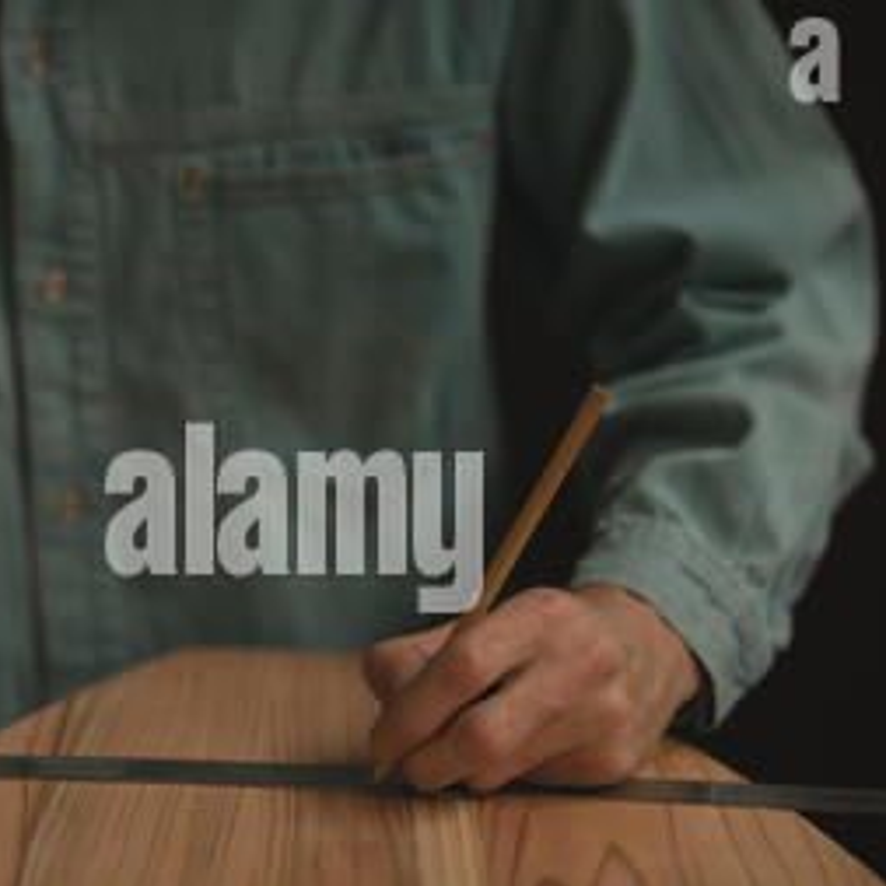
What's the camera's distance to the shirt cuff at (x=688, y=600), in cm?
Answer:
72.3cm
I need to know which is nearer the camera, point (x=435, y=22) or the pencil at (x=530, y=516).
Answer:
The pencil at (x=530, y=516)
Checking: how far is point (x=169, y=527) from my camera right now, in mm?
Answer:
880mm
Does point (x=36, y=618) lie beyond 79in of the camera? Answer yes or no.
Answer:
No
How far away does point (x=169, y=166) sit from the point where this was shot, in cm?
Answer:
82.9cm
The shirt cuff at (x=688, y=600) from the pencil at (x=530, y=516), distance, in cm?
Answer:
14.0cm
